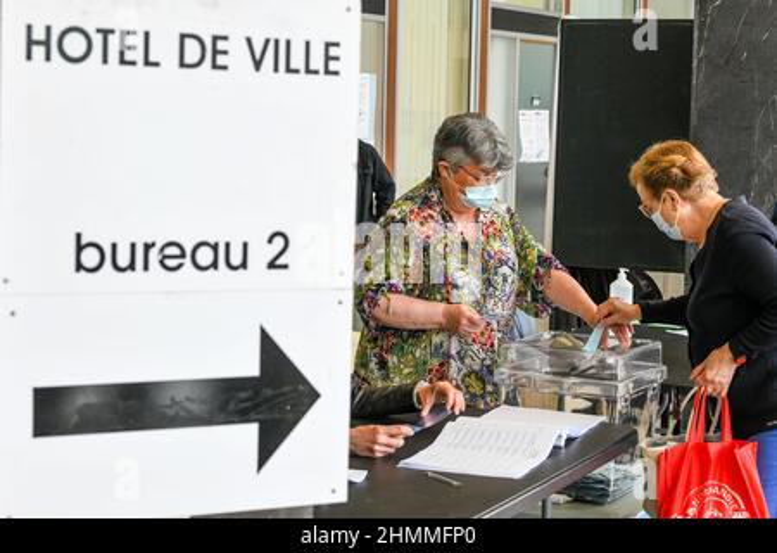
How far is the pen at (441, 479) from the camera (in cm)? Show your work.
Opposite edges: (426, 471), (461, 485)
True span across the view ≈ 7.5 cm
Span in pixels = √((461 − 426)² + (485 − 471)²) = 38 px
Focal length ≈ 1280 px
Depth = focal length × true span / span in pixels = 1280 × 7.5 / 38 = 252.6 cm
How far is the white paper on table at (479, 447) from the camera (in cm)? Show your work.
Opposite edges: (399, 466), (558, 432)
True span across the view ≈ 35.3 cm
Span in pixels = √((558 − 399)² + (466 − 432)²) = 163 px
Depth = focal length × true span / span in pixels = 1280 × 35.3 / 163 = 277.2 cm
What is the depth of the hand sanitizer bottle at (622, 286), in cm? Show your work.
Opposite edges: (623, 268), (623, 302)
True span across the view ≈ 11.6 cm
Span in pixels = 302 − 268 = 34 px
Depth = focal length × true span / span in pixels = 1280 × 11.6 / 34 = 436.7 cm
